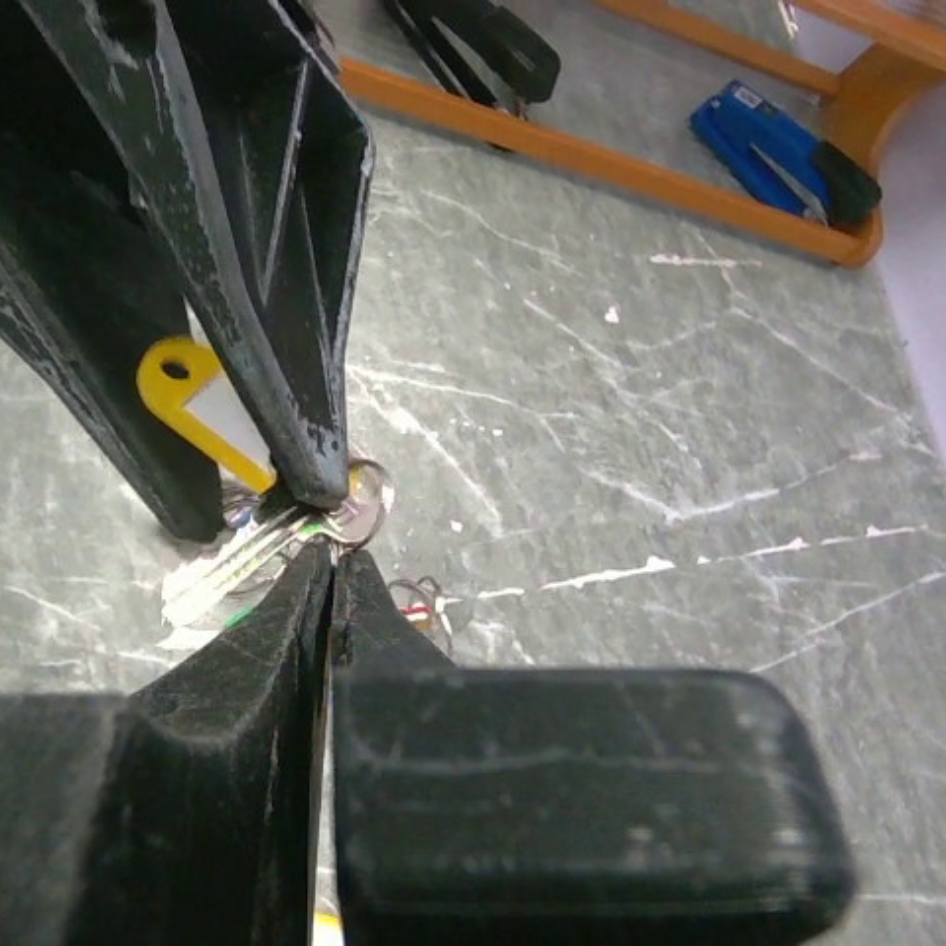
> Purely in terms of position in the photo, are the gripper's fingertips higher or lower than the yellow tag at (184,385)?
lower
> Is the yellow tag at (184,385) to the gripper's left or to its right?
left
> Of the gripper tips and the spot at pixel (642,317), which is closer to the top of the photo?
the spot at pixel (642,317)
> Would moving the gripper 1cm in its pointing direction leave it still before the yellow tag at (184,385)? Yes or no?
yes
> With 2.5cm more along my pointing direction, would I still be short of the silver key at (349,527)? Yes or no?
no
